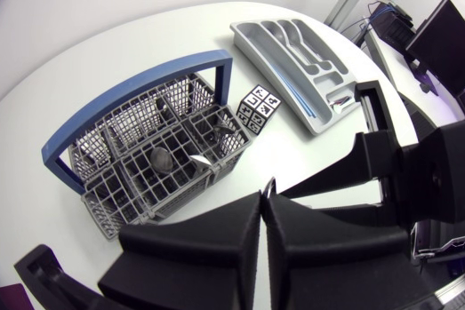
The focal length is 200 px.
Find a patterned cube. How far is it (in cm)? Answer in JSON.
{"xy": [260, 103], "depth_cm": 36.3}
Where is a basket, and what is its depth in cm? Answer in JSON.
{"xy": [161, 111], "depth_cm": 23.4}
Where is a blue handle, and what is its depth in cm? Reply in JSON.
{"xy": [191, 63], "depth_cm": 16.1}
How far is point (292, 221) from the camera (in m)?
0.058
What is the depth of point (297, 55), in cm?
52.7
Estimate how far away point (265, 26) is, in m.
0.527
